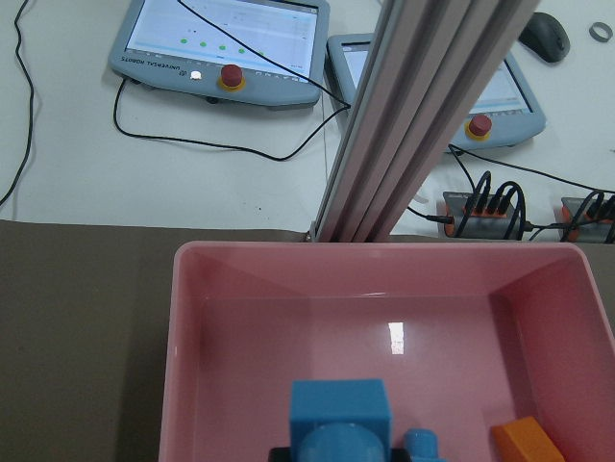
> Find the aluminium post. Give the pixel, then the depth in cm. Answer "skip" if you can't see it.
[424, 115], 26.2 cm
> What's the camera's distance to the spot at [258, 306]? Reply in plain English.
It's about 40.9 cm away.
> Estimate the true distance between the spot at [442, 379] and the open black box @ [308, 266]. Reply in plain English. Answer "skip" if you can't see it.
skip
